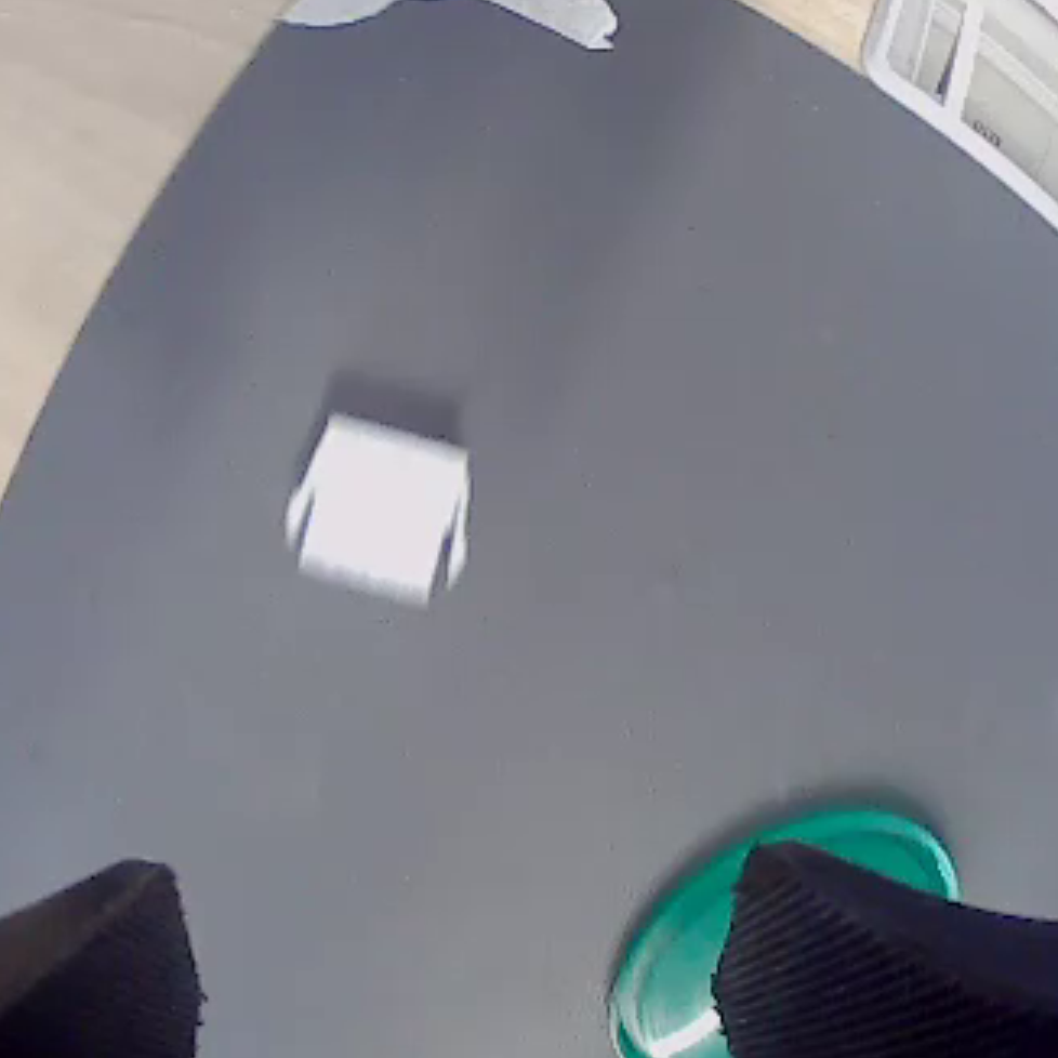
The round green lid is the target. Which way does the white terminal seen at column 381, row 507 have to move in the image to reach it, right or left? Right
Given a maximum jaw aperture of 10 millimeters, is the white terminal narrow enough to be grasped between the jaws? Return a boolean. False
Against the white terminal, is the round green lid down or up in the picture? Down
